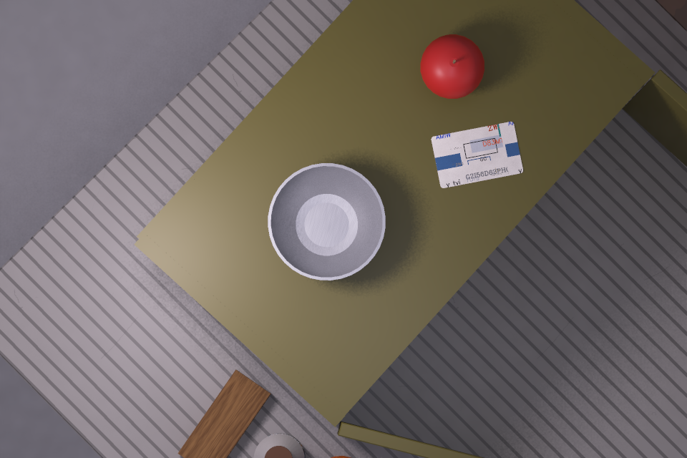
1. Is the spot at pixel <411, 432> at less than 4 m from the camera? True or false?
true
2. Is the card at <476, 154> at less than 1 m from the camera? True or false?
false
3. Is the spot at pixel <181, 448> at less than 1 m from the camera? True or false?
false
4. Is the block at <226, 418> at less than 1.9 m from the camera? True or false?
false
5. Is the bowl at <326, 221> at less than 1 m from the camera? True or false?
false
6. Is the spot at pixel <685, 54> at less than 6 m from the camera? True or false?
true
